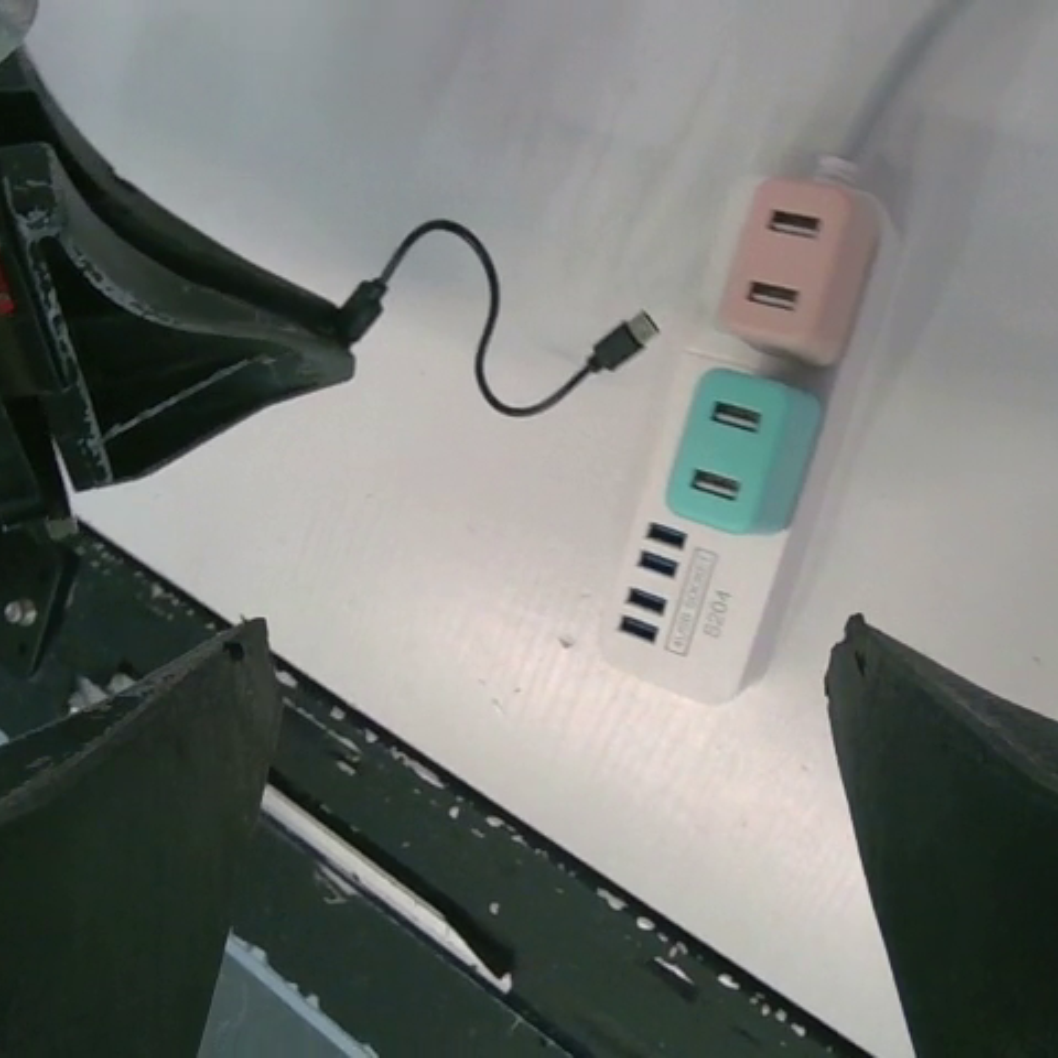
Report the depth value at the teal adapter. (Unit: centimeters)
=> 24.0 centimeters
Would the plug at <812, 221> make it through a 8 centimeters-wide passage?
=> Yes
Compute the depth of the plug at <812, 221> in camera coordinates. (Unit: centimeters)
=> 23.0 centimeters
